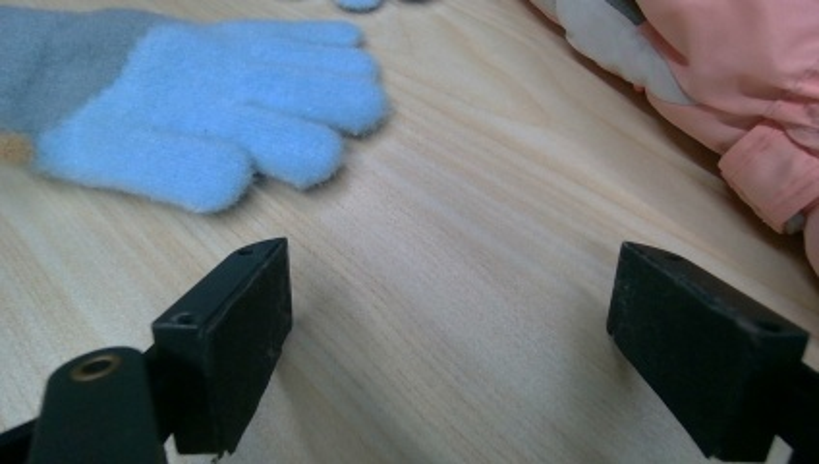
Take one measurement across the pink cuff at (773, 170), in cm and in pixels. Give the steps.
Actual size ~ 2.0 cm
Edge pixels: (742, 139), (806, 203)
Size in pixels = sqrt((806 - 742)**2 + (203 - 139)**2) = 91 px
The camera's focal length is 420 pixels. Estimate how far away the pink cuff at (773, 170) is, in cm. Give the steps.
Depth = focal length * actual size / size in pixels = 420 * 2.0 / 91 = 9.2 cm
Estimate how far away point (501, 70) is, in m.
0.147
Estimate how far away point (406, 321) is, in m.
0.105
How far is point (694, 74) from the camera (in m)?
0.107
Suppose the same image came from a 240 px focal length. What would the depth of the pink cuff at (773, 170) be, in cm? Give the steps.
Depth = focal length * actual size / size in pixels = 240 * 2.0 / 91 = 5.3 cm
